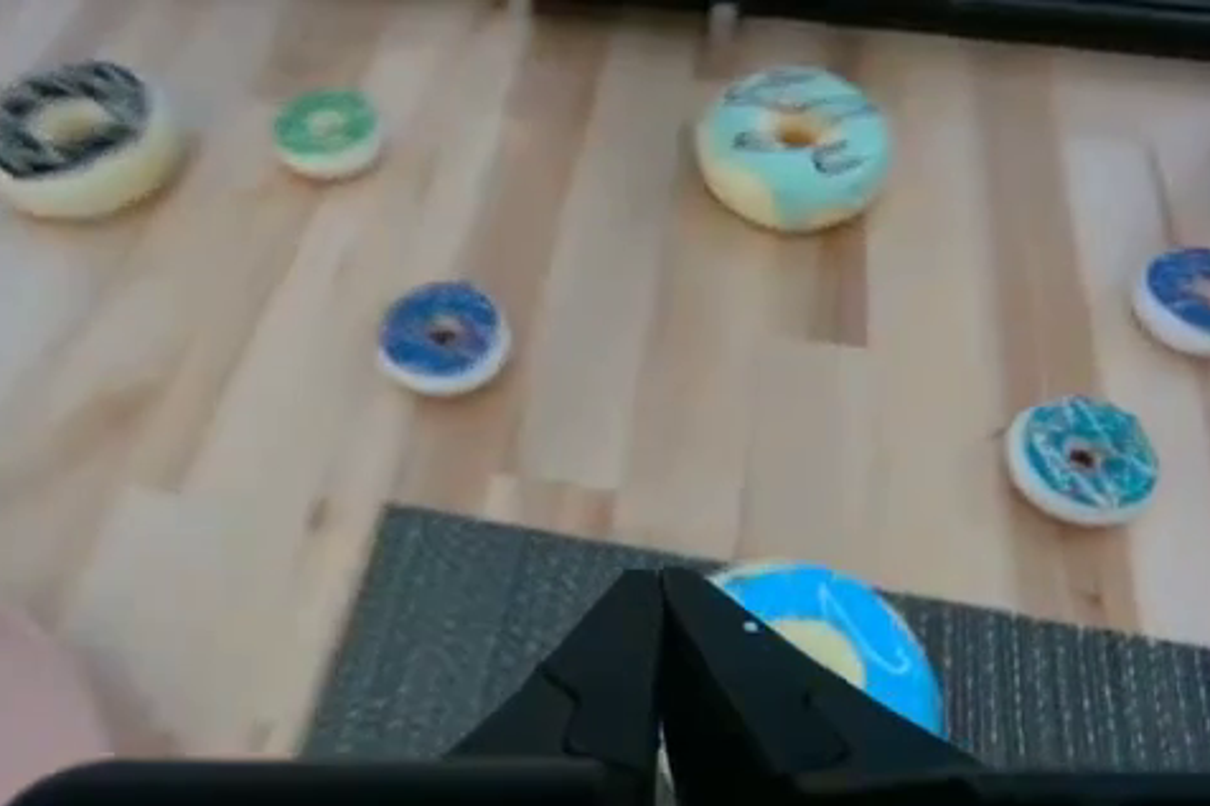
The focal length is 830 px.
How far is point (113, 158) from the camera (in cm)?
34.6
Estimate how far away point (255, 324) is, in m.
0.331
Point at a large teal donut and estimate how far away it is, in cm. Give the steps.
Location: (794, 181)
Edge pixels: (697, 148), (888, 148)
Apparent size = 888 - 697 = 191 px
Actual size ≈ 8.0 cm
Depth = focal length · actual size / apparent size = 830 · 8.0 / 191 = 34.8 cm
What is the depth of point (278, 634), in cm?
26.6
